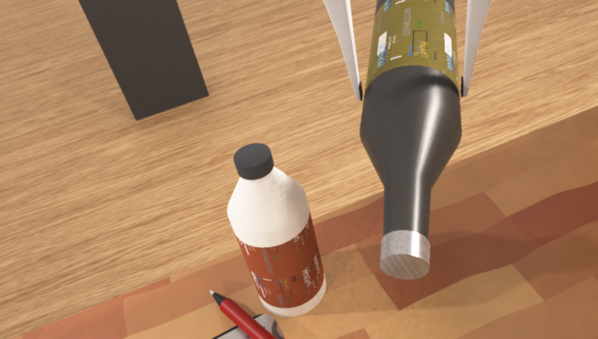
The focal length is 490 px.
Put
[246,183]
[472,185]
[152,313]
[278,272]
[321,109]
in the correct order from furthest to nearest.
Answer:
[321,109]
[472,185]
[152,313]
[278,272]
[246,183]

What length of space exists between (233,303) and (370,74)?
253 millimetres

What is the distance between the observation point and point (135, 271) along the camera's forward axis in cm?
147.5

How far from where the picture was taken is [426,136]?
1.110ft

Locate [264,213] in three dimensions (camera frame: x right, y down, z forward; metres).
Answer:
(-0.027, 0.035, 0.392)

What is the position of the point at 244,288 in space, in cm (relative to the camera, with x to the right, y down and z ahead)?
(-5.6, 12.3, 50.9)

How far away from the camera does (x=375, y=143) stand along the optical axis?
35.5 centimetres

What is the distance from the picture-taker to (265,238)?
0.399 metres

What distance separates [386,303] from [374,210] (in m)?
0.122

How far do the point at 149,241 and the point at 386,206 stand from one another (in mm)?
1360

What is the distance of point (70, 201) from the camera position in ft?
5.836

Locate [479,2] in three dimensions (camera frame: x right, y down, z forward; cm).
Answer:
(11.6, -10.7, 31.6)

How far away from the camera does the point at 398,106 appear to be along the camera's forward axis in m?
0.348

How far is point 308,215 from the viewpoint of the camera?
0.421 m

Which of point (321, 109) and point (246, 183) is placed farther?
point (321, 109)

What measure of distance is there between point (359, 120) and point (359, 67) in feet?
1.259

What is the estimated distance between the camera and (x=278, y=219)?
1.292ft

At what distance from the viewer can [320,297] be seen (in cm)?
48.0

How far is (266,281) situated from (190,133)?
1600 millimetres

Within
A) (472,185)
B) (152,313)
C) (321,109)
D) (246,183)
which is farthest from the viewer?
(321,109)

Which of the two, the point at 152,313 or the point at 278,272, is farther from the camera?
the point at 152,313

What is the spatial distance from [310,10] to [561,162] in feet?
7.420
